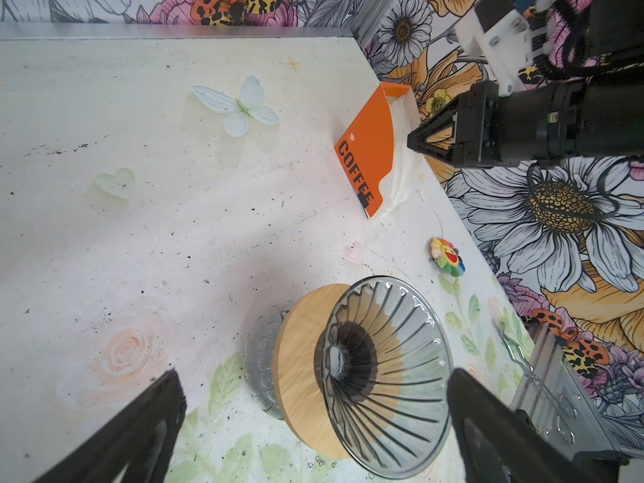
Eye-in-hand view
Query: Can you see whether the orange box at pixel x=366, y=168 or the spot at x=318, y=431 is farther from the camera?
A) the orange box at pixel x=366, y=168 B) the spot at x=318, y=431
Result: A
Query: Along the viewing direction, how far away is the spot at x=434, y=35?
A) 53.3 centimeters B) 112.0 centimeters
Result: A
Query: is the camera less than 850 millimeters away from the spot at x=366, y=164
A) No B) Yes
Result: B
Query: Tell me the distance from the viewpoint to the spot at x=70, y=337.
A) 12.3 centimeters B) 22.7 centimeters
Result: B
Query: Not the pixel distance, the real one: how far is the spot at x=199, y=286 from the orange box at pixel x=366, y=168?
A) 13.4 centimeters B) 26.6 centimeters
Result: B
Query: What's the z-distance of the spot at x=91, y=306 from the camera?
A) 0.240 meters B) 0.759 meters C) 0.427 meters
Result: A
